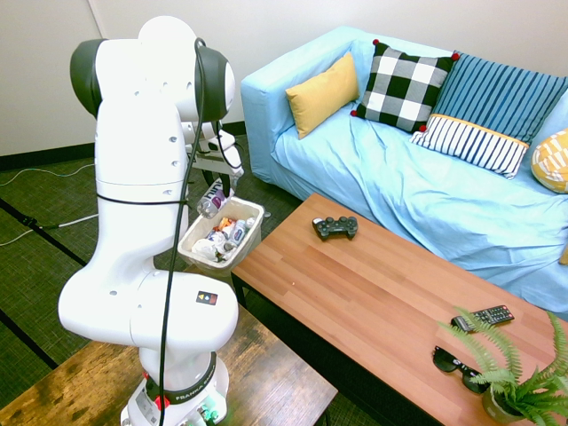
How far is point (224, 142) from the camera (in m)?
0.964
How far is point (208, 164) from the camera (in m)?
1.040
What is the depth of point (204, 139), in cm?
87.6
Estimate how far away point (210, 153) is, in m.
1.001
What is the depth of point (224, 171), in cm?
101.7
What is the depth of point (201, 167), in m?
1.067
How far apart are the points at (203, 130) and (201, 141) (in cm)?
3.5
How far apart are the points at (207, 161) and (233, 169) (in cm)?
10.4
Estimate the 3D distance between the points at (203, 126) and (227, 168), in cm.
17.5
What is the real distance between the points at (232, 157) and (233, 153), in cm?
1.3
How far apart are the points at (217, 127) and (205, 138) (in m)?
0.044
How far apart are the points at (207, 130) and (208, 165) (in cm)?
19.9
